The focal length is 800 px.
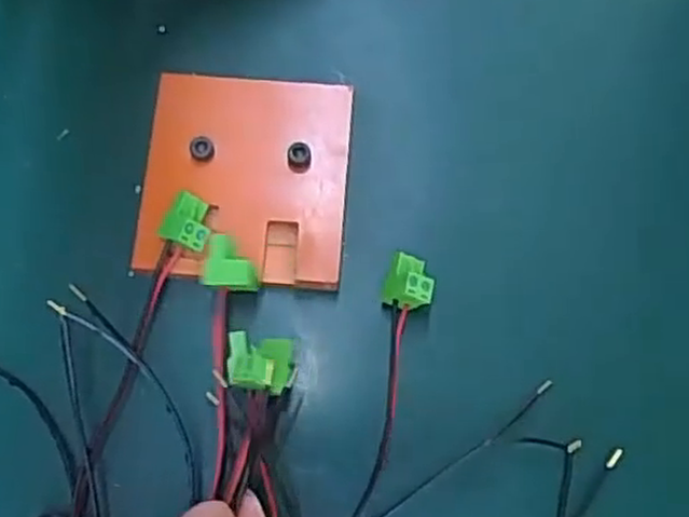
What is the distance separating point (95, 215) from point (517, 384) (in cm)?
16.2

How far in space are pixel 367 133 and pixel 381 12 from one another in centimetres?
5.4

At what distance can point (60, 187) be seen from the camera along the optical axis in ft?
0.968

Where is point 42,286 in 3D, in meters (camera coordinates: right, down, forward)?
(-0.108, 0.010, 0.285)

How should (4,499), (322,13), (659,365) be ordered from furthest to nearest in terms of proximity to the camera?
(322,13) > (659,365) > (4,499)

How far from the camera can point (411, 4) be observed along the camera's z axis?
32.7 cm

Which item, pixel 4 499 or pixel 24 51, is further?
pixel 24 51

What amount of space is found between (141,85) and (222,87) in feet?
0.125

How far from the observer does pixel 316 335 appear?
28.4 cm

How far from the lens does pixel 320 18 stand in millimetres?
323

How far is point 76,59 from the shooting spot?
1.021 ft

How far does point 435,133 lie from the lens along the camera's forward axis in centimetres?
30.9

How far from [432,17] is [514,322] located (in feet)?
0.417

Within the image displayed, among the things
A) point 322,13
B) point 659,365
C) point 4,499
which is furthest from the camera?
point 322,13

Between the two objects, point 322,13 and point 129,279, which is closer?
point 129,279

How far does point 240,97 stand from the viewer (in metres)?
0.297

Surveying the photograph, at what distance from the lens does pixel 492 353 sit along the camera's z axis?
0.923 feet

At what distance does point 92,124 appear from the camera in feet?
1.004

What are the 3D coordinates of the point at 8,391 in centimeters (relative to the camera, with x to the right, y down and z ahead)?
(-11.7, 4.6, 27.4)

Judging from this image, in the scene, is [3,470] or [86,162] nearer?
[3,470]

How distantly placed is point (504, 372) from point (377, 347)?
0.044m

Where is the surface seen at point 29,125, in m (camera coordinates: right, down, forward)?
(-0.119, -0.050, 0.302)

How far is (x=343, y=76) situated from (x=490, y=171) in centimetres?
6.7
